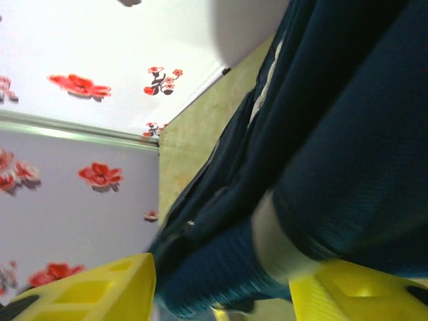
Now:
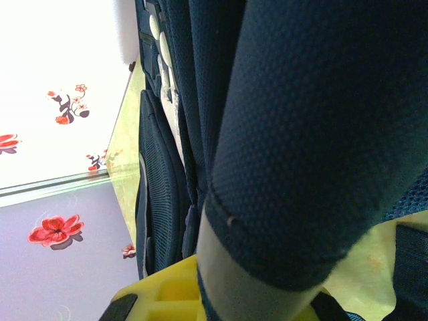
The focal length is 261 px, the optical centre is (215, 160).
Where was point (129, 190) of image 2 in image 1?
[176, 166]
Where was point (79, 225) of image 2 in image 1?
[119, 178]
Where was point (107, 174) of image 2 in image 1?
[156, 144]
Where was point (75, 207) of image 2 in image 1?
[121, 162]
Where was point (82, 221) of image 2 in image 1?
[122, 175]
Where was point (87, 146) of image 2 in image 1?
[154, 116]
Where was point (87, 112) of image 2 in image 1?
[171, 91]
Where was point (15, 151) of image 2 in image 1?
[100, 100]
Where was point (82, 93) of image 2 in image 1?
[176, 76]
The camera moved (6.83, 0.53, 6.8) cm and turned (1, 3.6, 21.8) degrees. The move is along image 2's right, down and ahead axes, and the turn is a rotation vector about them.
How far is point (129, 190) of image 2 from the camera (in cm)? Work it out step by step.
In image 1: (176, 166)
Lens distortion: small
Corrected for the turn = (176, 166) rotated by (-1, -3.6, -21.8) degrees = (165, 188)
Disparity in x = 165 − 129 = 36 px
Pixels from centre = 165 − 215 = -50 px
Depth = (focal length × move right − pixels from centre × move ahead) ÷ disparity = (261 × 6.83 − (-50) × 6.8) ÷ 36 = (1782.63 − (-340)) ÷ 36 = 2122.63 ÷ 36 = 59.0 cm
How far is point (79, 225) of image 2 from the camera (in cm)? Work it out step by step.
In image 1: (119, 178)
Lens distortion: small
Corrected for the turn = (119, 178) rotated by (-1, -3.6, -21.8) degrees = (115, 221)
Disparity in x = 115 − 79 = 36 px
Pixels from centre = 115 − 215 = -100 px
Depth = (focal length × move right − pixels from centre × move ahead) ÷ disparity = (261 × 6.83 − (-100) × 6.8) ÷ 36 = (1782.63 − (-680)) ÷ 36 = 2462.63 ÷ 36 = 68.4 cm
